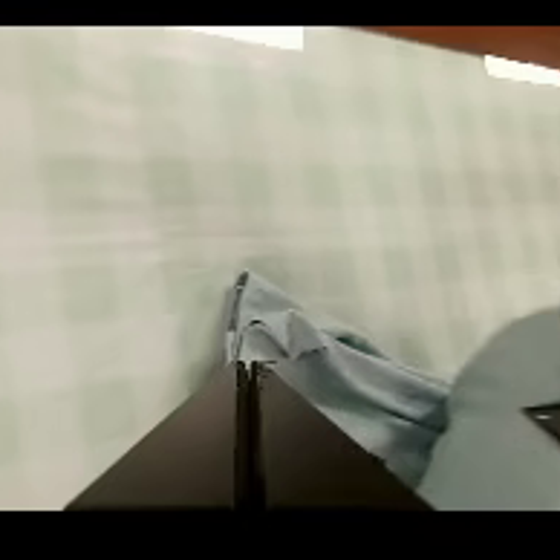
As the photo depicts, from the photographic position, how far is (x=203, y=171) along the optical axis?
52.3cm

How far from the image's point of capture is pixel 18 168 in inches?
17.07

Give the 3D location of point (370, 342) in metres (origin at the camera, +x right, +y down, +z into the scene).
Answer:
(0.078, 0.053, 0.597)

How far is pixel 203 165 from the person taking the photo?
524mm

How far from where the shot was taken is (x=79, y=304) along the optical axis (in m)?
0.44

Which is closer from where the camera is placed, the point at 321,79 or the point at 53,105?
the point at 53,105

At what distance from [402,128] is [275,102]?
0.16 metres

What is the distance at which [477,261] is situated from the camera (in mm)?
718

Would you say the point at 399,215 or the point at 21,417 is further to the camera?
the point at 399,215

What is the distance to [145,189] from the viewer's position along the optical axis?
0.49 m

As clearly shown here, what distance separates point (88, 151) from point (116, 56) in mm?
80

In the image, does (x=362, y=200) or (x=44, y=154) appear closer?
(x=44, y=154)

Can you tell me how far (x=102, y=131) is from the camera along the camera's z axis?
18.73 inches

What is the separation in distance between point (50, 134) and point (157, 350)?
0.526 feet

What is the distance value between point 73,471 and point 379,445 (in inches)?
10.26

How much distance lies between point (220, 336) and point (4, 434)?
0.17 m

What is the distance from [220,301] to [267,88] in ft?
0.63

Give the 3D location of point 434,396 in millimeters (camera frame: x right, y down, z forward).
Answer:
(135, 102, 610)

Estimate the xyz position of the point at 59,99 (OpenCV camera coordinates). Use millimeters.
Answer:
(-148, -121, 459)

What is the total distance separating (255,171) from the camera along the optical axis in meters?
0.55

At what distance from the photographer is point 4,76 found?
0.44 m
